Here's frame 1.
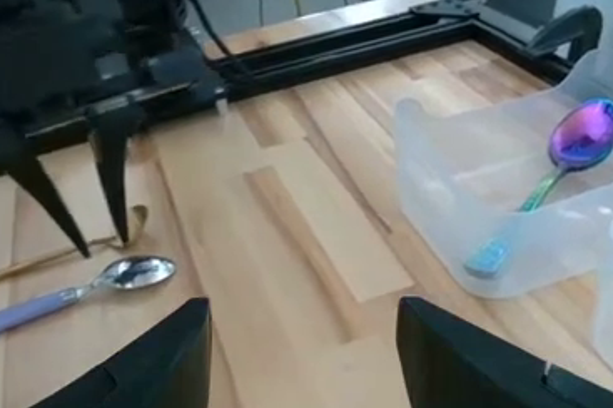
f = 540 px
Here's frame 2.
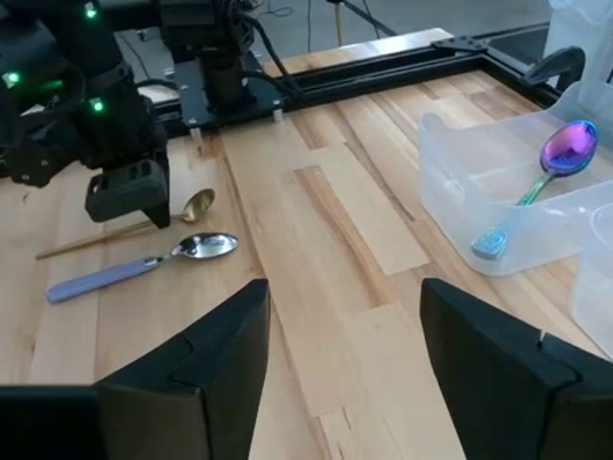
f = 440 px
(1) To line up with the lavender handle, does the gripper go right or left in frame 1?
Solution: left
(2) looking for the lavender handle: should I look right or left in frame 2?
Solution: left
